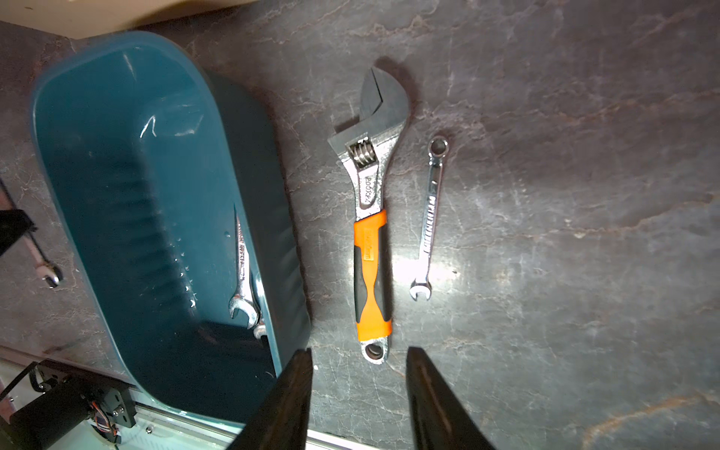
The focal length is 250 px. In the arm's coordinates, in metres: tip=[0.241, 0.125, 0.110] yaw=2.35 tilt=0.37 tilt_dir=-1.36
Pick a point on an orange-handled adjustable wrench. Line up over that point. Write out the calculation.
Orange-handled adjustable wrench: at (370, 253)
Going straight down, the gripper lands at: (400, 258)
Gap right in the picture: about -0.020 m
Gap up in the picture: about 0.007 m
Picture right, in the arm's axes = (cos(yaw), sin(yaw)) = (cos(2.35), sin(2.35)) = (-0.703, 0.711)
Picture up, in the arm's axes = (-sin(yaw), cos(yaw)) = (-0.711, -0.703)
Move = gap right * picture right + gap up * picture up = -0.020 * (-0.703, 0.711) + 0.007 * (-0.711, -0.703) = (0.009, -0.019) m
Goal = tip + move = (0.241, 0.125) + (0.009, -0.019) = (0.250, 0.106) m
Distance to move = sqrt(0.009^2 + (-0.019)^2) = 0.021 m
Already lined up (within 0.02 m)? 0.021 >= 0.02, so no
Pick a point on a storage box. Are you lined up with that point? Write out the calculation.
Storage box: at (117, 164)
Going straight down, the gripper lands at: (400, 258)
Gap right in the picture: about -0.234 m
Gap up in the picture: about 0.061 m
Picture right, in the arm's axes = (cos(yaw), sin(yaw)) = (cos(2.35), sin(2.35)) = (-0.703, 0.711)
Picture up, in the arm's axes = (-sin(yaw), cos(yaw)) = (-0.711, -0.703)
Move = gap right * picture right + gap up * picture up = -0.234 * (-0.703, 0.711) + 0.061 * (-0.711, -0.703) = (0.121, -0.209) m
Goal = tip + move = (0.241, 0.125) + (0.121, -0.209) = (0.362, -0.084) m
Distance to move = sqrt(0.121^2 + (-0.209)^2) = 0.241 m
Lined up (within 0.02 m)? 0.241 >= 0.02, so no
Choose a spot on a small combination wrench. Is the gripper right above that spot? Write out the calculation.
Small combination wrench: at (431, 218)
Going straight down, the gripper lands at: (400, 258)
Gap right in the picture: about 0.020 m
Gap up in the picture: about 0.031 m
Picture right, in the arm's axes = (cos(yaw), sin(yaw)) = (cos(2.35), sin(2.35)) = (-0.703, 0.711)
Picture up, in the arm's axes = (-sin(yaw), cos(yaw)) = (-0.711, -0.703)
Move = gap right * picture right + gap up * picture up = 0.020 * (-0.703, 0.711) + 0.031 * (-0.711, -0.703) = (-0.036, -0.008) m
Goal = tip + move = (0.241, 0.125) + (-0.036, -0.008) = (0.205, 0.117) m
Distance to move = sqrt((-0.036)^2 + (-0.008)^2) = 0.037 m
Lined up (within 0.02 m)? 0.037 >= 0.02, so no
